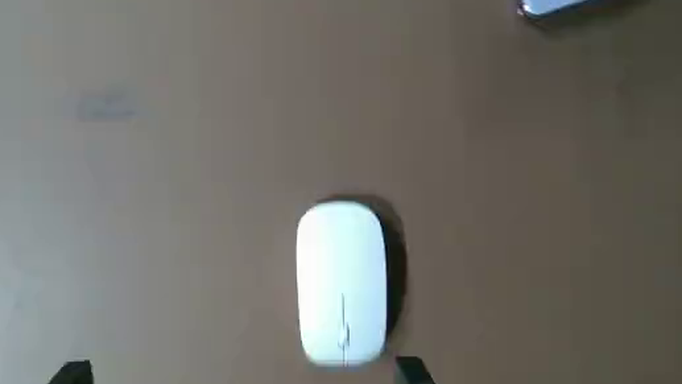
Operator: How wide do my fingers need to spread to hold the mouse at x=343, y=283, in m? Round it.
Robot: 0.06 m or so.
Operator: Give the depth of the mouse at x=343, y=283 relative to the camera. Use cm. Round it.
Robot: 33 cm.
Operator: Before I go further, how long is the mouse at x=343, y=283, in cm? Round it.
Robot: 11 cm end to end.
